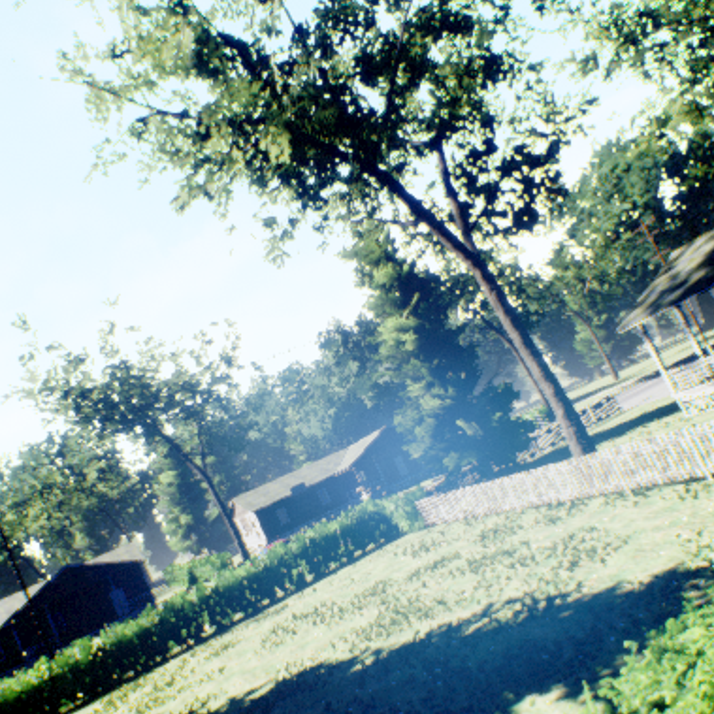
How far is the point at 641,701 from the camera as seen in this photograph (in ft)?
12.4

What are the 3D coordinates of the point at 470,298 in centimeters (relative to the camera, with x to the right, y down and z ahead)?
(1016, -503, 5676)

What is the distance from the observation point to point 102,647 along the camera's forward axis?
23.3 metres

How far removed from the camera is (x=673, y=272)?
89.1 ft

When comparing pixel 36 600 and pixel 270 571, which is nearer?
pixel 270 571

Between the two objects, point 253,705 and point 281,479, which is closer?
point 253,705

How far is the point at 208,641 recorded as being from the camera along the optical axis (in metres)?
23.4

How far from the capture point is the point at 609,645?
8462 mm

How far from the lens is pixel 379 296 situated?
111ft

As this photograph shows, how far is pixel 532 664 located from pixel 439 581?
26.2 ft

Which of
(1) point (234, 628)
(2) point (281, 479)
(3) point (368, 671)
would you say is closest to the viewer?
(3) point (368, 671)

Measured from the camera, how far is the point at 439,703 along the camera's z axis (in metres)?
8.78

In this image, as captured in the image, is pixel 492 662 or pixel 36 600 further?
pixel 36 600

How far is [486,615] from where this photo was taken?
11771 millimetres

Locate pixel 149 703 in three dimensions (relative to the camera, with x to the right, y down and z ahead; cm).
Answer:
(-642, 1071, 1722)

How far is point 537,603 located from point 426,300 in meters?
24.2

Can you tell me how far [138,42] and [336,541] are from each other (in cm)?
2157

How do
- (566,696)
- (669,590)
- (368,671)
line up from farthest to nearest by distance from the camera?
1. (368,671)
2. (669,590)
3. (566,696)

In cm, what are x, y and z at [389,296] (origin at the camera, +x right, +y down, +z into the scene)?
(165, -313, 3383)

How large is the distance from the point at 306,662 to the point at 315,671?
1.20 meters

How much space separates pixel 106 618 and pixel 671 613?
51635mm

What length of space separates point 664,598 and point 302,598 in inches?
681

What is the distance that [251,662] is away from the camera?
16769 mm
